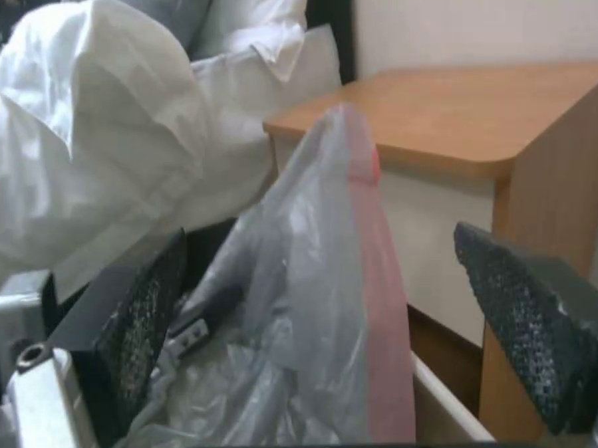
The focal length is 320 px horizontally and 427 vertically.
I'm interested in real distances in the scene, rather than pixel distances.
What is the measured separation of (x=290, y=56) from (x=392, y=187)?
0.354 metres

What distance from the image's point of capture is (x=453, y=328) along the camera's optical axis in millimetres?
379

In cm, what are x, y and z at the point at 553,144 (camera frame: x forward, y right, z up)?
(32.9, 25.9, 6.1)

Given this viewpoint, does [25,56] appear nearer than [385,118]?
Yes

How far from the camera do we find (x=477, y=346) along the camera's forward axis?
36.1cm

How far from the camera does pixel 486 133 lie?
12.94 inches

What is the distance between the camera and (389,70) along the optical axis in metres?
0.715

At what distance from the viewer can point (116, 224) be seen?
1.195 feet

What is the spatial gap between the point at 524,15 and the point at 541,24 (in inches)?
1.04

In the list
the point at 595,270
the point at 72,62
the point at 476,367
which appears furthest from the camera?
the point at 595,270

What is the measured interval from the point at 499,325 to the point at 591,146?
450 mm

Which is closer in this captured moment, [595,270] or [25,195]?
[25,195]

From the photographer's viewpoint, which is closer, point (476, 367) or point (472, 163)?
point (472, 163)

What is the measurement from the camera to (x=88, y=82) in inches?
12.01

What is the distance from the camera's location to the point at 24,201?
0.311 m

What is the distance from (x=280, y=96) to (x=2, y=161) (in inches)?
17.90

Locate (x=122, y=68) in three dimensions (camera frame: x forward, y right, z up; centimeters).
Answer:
(31.1, -17.3, 11.5)

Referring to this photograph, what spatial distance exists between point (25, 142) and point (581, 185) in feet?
2.118

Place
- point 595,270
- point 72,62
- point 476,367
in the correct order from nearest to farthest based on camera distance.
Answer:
point 72,62
point 476,367
point 595,270

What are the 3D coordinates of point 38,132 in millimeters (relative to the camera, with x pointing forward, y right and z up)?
(320, -265, 70)

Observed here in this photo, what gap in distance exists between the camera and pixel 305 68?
690 mm

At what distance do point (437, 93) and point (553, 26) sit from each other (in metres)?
0.193

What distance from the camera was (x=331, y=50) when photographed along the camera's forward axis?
0.754 meters
